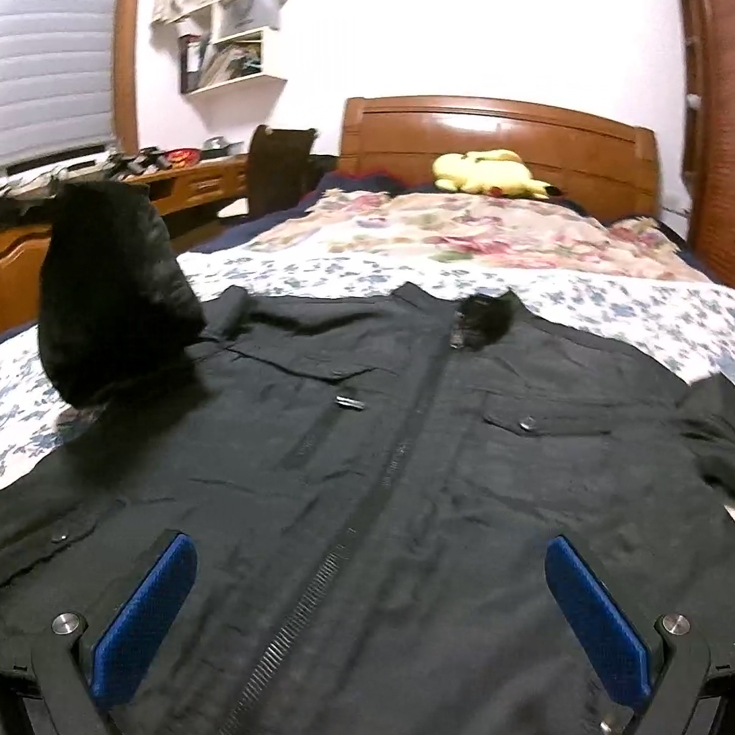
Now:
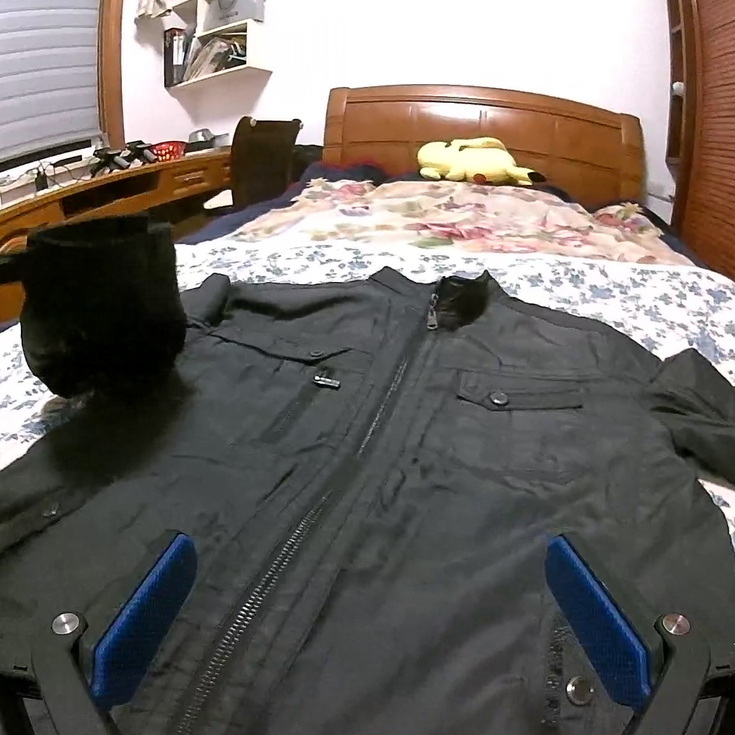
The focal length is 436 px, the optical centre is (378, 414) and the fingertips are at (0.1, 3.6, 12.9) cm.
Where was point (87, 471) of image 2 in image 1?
[99, 492]
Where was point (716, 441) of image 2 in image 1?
out of view
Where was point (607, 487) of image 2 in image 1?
[638, 518]
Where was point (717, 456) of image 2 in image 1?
out of view
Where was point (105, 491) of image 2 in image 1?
[118, 516]
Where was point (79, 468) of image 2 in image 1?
[90, 489]
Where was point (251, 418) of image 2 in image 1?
[274, 441]
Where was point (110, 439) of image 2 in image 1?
[125, 458]
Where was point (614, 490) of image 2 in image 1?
[646, 521]
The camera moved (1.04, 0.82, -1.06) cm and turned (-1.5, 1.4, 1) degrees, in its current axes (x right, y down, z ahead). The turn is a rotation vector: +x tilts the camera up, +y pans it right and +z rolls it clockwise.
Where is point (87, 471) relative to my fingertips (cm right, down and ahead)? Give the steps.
Same point in image 1: (99, 492)
Lens distortion: too large to triangulate
Estimated depth ≈ 22.5 cm
Right of the camera ≈ -18.2 cm
Down from the camera ≈ 3.5 cm
Offset = (right, down, depth) - fingertips = (-18.2, 3.5, 22.5) - (0.1, 3.6, 12.9) = (-18.3, -0.1, 9.6) cm
Is that point where the fingertips would close? no
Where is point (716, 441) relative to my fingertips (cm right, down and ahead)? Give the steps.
Same point in image 1: out of view, so can't triangulate
Estimated depth ≈ 23.1 cm
Right of the camera ≈ 23.3 cm
Down from the camera ≈ 1.8 cm
Offset = (right, down, depth) - fingertips = (23.3, 1.8, 23.1) - (0.1, 3.6, 12.9) = (23.2, -1.8, 10.2) cm
Is that point where the fingertips would close? no
